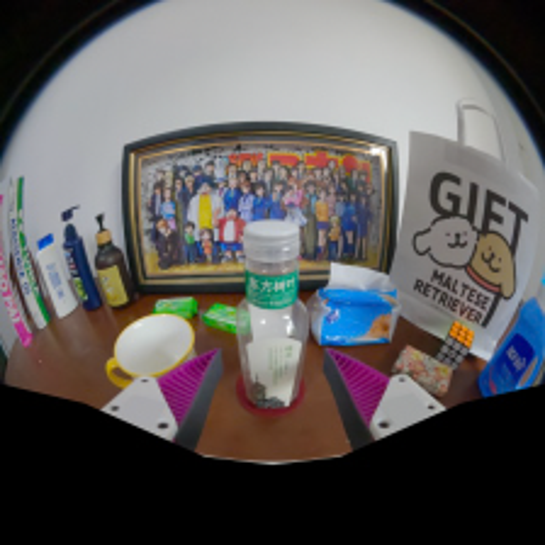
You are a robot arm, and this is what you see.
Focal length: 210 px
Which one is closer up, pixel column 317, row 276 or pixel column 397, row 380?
Pixel column 397, row 380.
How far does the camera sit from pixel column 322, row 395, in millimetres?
~229 millimetres.
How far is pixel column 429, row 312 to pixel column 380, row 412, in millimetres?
~336 millimetres.
